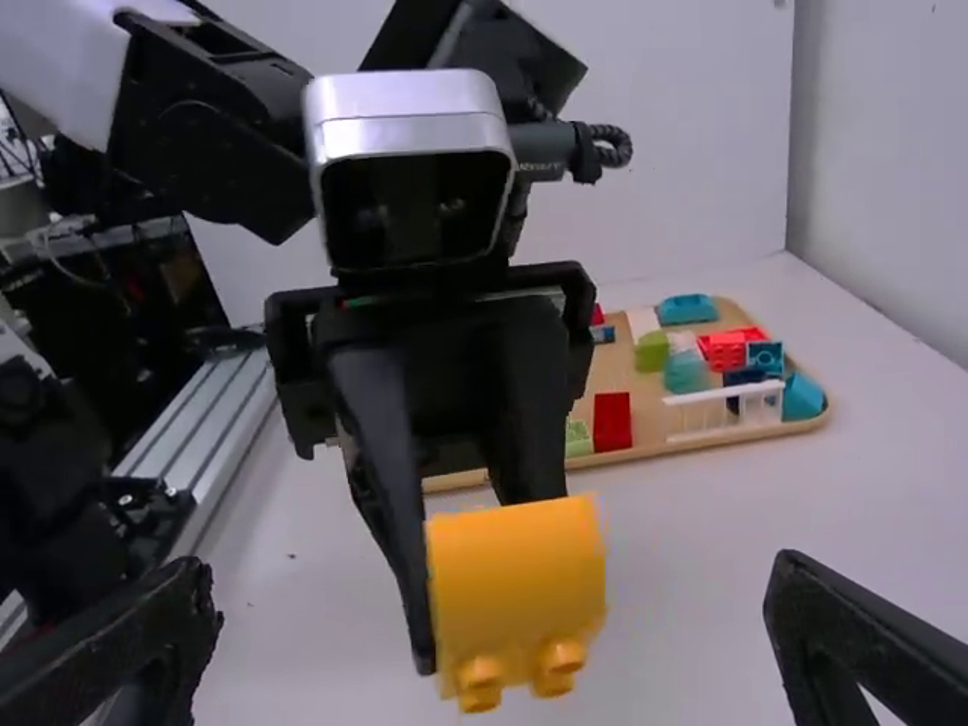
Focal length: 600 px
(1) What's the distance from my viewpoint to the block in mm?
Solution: Approximately 105 mm.
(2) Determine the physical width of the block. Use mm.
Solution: Approximately 32 mm.
